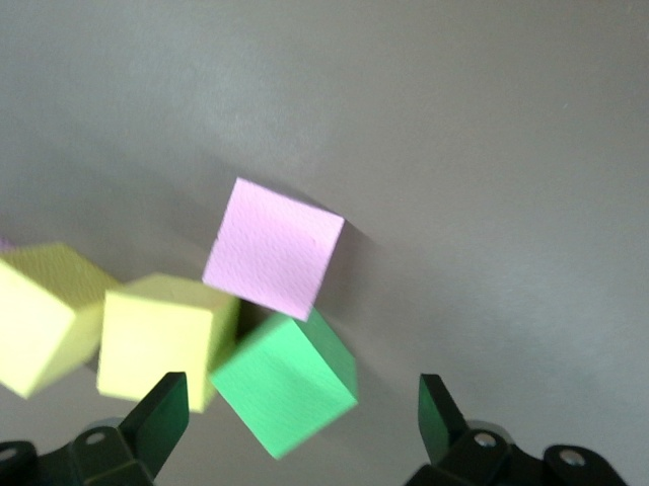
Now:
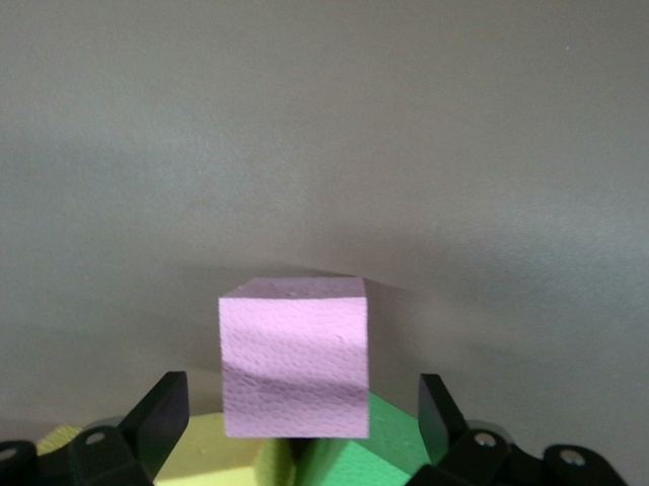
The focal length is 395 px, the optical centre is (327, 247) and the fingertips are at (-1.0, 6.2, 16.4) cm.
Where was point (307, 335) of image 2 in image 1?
[291, 230]
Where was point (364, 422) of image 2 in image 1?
[306, 309]
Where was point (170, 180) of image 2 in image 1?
[223, 83]
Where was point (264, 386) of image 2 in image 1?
[244, 255]
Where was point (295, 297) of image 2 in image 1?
[292, 200]
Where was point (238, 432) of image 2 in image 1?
[212, 282]
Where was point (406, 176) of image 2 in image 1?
[407, 153]
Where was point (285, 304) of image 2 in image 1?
[284, 200]
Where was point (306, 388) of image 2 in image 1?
[275, 268]
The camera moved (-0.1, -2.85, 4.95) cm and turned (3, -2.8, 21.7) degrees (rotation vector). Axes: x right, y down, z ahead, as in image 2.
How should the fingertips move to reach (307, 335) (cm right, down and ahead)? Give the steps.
Same point in image 1: (291, 230)
Lens distortion: small
Corrected for the turn = (291, 230) rotated by (-3, 2.8, -21.7) degrees = (310, 261)
Shift in y = 261 - 335 = -74 px
Pixels from centre = 261 - 247 = 14 px
Depth = (focal length * move down - pixels from centre * move ahead) / shift = (395 * (-2.85) - 14 * 4.95) / (-74) = (-1125.75 - 69.3) / (-74) = -1195.05 / (-74) = 16.1 cm
Right of the camera = (x - centre x) * depth / focal length = (307 - 327) * 16.1 / 395 = -0.8 cm
Down from the camera = (y - centre y) * depth / focal length = (335 - 247) * 16.1 / 395 = 3.6 cm
Offset = (right, down, depth) - fingertips = (-0.8, 3.6, 16.1) - (-1.0, 6.2, 16.4) = (0.2, -2.6, -0.3) cm
Between the fingers? no
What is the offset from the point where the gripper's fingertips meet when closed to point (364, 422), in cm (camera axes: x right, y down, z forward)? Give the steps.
Same point in image 1: (306, 309)
Lens distortion: small
Corrected for the turn = (306, 309) rotated by (-3, 2.8, -21.7) degrees = (353, 330)
Shift in y = 330 - 422 = -92 px
Pixels from centre = 330 - 247 = 83 px
Depth = (focal length * move down - pixels from centre * move ahead) / shift = (395 * (-2.85) - 83 * 4.95) / (-92) = (-1125.75 - 410.85) / (-92) = -1536.6 / (-92) = 16.7 cm
Right of the camera = (x - centre x) * depth / focal length = (364 - 327) * 16.7 / 395 = 1.6 cm
Down from the camera = (y - centre y) * depth / focal length = (422 - 247) * 16.7 / 395 = 7.4 cm
Offset = (right, down, depth) - fingertips = (1.6, 7.4, 16.7) - (-1.0, 6.2, 16.4) = (2.6, 1.2, 0.3) cm
Between the fingers? maybe
